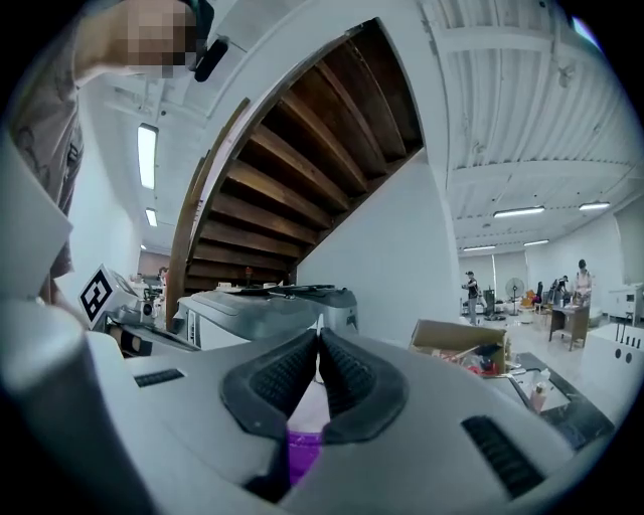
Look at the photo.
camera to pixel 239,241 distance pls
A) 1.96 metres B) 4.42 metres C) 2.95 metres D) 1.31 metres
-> D
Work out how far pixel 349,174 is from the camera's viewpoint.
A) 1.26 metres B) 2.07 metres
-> A
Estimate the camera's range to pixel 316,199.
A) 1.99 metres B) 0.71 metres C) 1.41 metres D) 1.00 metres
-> C
